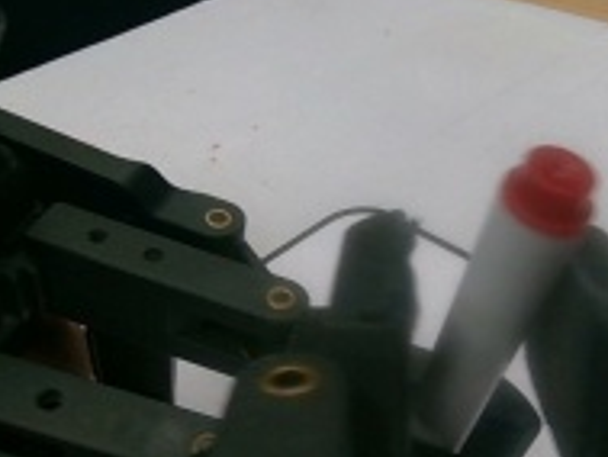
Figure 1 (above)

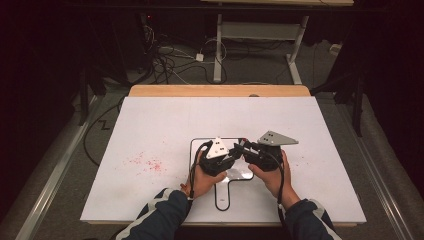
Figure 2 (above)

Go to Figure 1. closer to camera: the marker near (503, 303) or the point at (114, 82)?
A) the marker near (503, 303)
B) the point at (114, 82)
A
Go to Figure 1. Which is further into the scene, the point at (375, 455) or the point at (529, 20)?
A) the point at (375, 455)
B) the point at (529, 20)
B
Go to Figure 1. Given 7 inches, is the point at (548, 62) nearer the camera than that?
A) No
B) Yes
A
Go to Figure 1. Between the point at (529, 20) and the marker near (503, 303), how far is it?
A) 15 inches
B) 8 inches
A
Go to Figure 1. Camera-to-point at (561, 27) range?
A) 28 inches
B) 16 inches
B
